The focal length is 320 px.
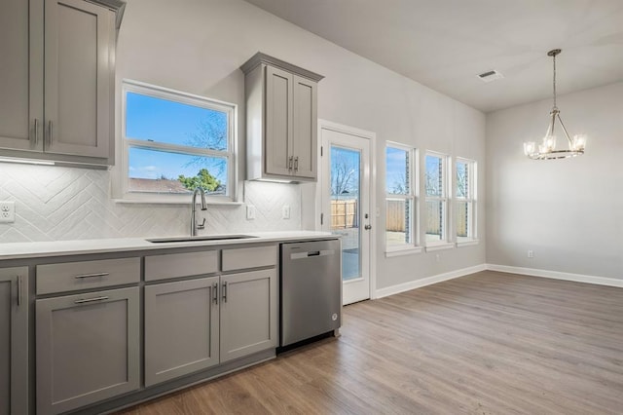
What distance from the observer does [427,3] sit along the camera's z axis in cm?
316

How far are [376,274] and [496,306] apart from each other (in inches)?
59.2

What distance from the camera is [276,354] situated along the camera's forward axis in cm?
261

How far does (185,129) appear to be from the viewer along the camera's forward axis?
9.29ft

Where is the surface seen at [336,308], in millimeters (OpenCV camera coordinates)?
(227, 922, 2969)

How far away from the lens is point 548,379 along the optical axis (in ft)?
7.43

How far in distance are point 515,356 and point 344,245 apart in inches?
79.5

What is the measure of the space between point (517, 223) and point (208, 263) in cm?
611

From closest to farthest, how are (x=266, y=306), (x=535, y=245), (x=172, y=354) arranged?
(x=172, y=354), (x=266, y=306), (x=535, y=245)

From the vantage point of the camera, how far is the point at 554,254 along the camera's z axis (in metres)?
5.73

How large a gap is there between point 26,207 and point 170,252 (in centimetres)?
97

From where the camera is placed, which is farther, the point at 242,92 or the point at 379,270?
the point at 379,270

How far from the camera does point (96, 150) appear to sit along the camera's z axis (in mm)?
2027

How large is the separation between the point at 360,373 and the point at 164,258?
1575mm

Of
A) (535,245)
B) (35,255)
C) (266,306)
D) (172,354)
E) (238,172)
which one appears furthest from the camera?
(535,245)

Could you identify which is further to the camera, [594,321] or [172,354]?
[594,321]

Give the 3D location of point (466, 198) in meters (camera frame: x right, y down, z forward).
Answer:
(3.04, -0.18, 6.36)

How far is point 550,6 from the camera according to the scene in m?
3.17

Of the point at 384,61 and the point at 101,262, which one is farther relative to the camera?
the point at 384,61

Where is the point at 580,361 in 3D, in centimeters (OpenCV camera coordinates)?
(210, 120, 253)

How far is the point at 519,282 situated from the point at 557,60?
3355 millimetres

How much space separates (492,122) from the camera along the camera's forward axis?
653cm

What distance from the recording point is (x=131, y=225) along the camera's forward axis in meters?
2.43
